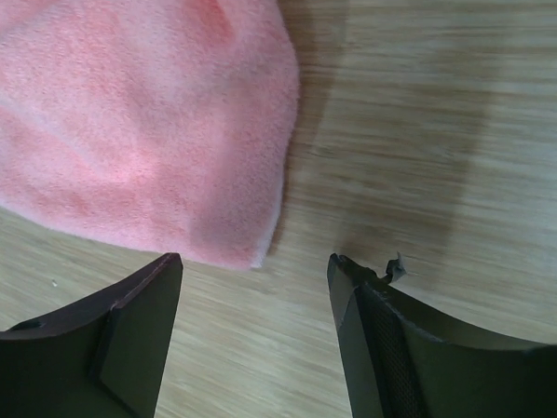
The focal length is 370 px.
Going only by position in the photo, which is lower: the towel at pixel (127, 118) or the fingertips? In the photo, the fingertips appear lower than the towel at pixel (127, 118).
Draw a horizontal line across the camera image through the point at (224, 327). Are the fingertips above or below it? The fingertips appear above the point at (224, 327) in the camera image.
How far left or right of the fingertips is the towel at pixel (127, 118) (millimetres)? Around 49 mm to the left.
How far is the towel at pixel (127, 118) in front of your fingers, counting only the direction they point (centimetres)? Estimated 3.7 cm.
